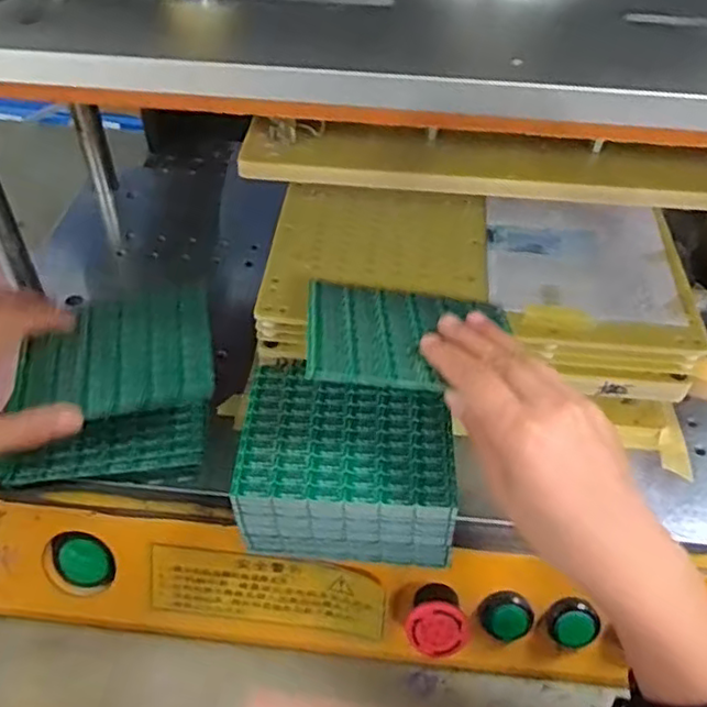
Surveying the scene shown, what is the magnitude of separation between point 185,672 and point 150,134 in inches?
20.85

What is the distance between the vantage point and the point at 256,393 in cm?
43.5

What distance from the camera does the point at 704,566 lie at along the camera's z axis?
1.450ft

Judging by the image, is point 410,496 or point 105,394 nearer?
point 410,496

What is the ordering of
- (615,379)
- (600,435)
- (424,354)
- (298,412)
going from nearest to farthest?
1. (600,435)
2. (424,354)
3. (298,412)
4. (615,379)

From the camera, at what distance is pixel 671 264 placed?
19.75 inches

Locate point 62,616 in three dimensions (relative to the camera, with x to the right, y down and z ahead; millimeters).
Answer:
(-194, 175, 463)

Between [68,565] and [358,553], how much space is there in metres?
0.208

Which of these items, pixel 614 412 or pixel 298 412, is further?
pixel 614 412

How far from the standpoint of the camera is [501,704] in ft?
1.477

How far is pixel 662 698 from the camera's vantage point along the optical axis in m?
0.338

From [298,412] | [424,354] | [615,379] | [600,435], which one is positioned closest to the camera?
[600,435]

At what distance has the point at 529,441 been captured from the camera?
321 millimetres

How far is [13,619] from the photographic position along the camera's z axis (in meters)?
0.479

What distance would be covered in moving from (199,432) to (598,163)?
0.306 meters

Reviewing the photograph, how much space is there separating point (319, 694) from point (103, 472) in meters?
0.202

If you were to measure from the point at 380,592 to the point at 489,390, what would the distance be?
0.177m

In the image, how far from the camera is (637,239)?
1.697ft

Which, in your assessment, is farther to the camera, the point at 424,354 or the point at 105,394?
the point at 105,394

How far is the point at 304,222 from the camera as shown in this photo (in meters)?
0.521

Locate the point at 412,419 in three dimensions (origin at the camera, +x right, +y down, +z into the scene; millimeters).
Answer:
(36, 40, 422)

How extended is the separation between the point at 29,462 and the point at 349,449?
0.217m

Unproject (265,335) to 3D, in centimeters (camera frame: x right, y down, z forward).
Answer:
(-5.9, -1.2, 46.8)
